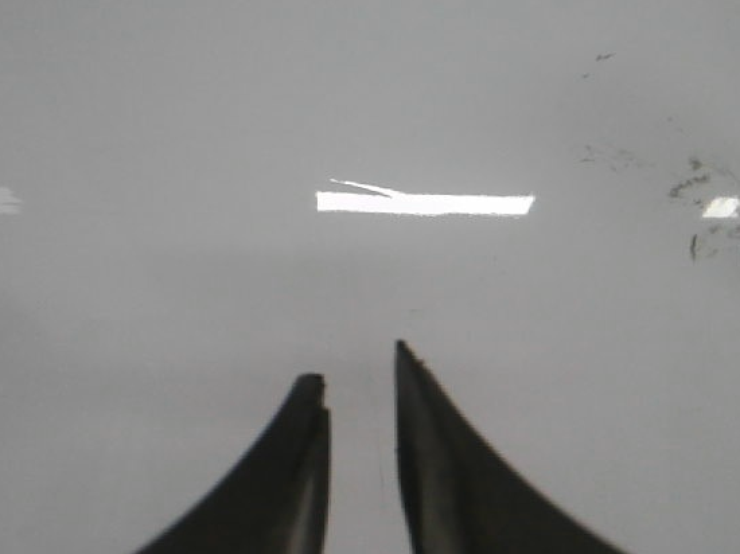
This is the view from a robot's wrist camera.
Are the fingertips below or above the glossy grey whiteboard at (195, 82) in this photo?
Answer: Below.
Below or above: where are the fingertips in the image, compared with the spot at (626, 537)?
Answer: Above.
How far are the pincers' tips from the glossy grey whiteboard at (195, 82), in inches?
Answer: 12.2 in.
